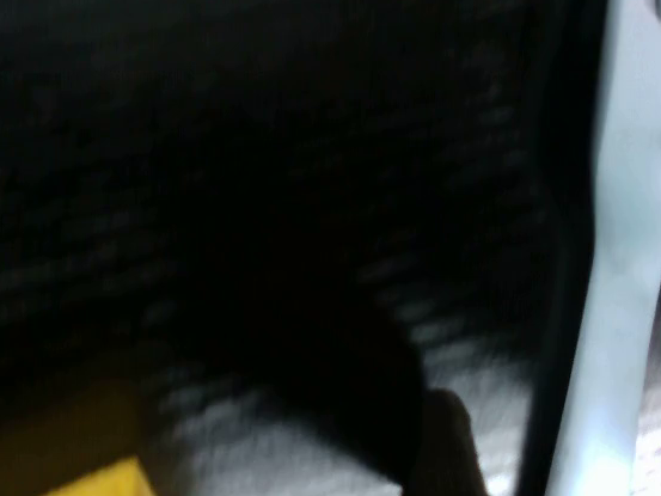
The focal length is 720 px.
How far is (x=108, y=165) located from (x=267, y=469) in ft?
0.184

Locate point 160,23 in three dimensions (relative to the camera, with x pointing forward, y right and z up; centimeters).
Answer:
(10.7, -2.5, 3.3)

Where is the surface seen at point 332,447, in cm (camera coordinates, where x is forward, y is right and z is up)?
(12.4, 0.0, -3.4)

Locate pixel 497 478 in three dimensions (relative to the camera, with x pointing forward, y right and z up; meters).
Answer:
(0.133, 0.031, -0.042)

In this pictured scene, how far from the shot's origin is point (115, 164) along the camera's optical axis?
0.108 metres

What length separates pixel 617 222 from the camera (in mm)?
129

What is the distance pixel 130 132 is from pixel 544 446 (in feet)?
0.301

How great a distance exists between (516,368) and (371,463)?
1.22 inches

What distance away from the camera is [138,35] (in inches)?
4.17

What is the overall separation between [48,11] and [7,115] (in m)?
0.016

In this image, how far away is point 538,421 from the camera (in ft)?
0.437

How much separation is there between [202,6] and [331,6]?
0.020 m

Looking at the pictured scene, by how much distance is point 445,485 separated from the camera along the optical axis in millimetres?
82

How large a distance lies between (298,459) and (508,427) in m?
0.039

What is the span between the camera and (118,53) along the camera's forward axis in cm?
10.6

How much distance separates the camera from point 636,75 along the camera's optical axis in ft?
0.408

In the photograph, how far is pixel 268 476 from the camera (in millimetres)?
121

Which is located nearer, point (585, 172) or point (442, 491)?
point (442, 491)

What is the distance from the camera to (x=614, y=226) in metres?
0.130
